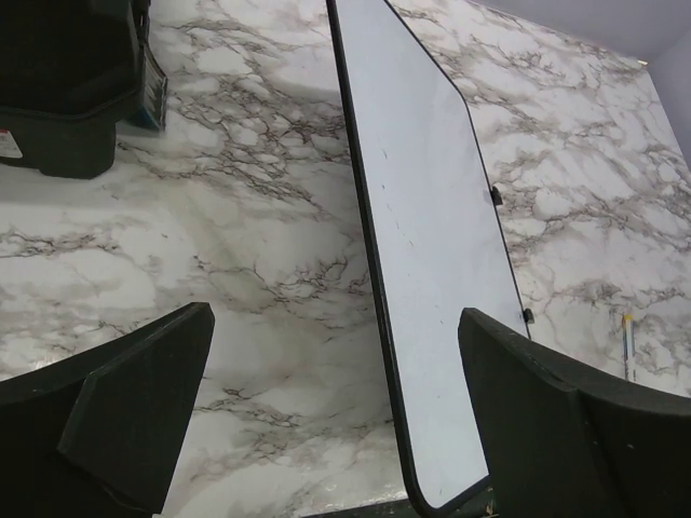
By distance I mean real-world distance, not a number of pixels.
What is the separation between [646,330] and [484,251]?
335 mm

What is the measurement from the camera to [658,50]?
86.0 centimetres

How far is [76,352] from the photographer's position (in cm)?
32.1

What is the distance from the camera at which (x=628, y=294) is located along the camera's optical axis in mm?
591

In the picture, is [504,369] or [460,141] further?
[460,141]

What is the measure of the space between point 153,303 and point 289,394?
0.457 feet

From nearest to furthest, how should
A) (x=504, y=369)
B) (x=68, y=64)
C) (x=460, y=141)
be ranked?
(x=504, y=369)
(x=68, y=64)
(x=460, y=141)

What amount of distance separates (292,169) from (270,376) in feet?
0.70

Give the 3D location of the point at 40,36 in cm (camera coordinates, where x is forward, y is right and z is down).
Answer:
(22.9, -16.8, -12.5)

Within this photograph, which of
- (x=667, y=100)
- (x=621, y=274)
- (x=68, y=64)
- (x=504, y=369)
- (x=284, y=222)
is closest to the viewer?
(x=504, y=369)

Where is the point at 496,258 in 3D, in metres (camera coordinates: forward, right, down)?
(0.447, 0.156, -0.006)

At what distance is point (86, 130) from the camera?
29.5cm

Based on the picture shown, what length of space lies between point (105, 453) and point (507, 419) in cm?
9.0

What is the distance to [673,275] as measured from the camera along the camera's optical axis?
0.65 metres

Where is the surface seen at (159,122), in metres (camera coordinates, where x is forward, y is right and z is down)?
(0.405, -0.182, -0.137)

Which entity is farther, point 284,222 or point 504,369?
point 284,222

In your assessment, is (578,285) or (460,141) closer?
(460,141)

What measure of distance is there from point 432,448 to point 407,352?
5.2 centimetres

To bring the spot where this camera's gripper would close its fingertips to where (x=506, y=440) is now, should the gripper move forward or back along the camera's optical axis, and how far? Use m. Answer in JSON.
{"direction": "back", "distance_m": 0.046}

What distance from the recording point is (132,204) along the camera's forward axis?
375 mm

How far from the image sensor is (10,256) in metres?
0.33

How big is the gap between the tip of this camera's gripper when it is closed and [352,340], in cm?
26.6

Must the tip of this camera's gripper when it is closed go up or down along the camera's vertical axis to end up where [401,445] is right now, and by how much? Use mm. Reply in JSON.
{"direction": "down", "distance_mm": 71}

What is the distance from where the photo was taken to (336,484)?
359mm

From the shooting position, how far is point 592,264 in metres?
0.58

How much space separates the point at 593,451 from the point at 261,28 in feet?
1.83

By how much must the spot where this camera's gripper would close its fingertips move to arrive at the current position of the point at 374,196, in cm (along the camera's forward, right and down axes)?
(11.1, 2.2, -6.0)
